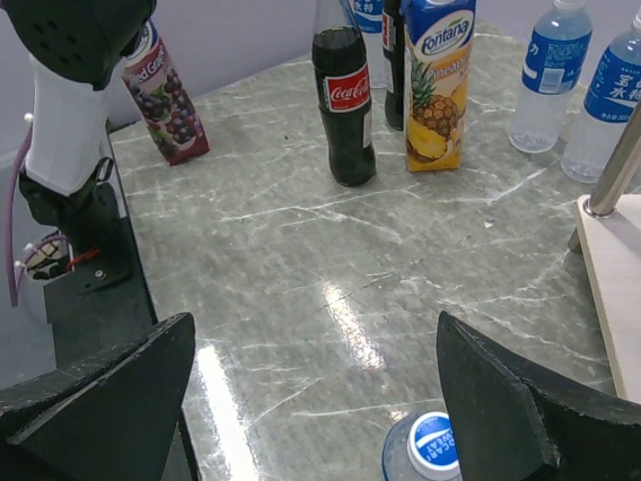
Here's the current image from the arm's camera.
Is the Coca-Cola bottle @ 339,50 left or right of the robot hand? right
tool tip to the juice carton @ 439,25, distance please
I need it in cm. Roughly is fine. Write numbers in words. forty-two centimetres
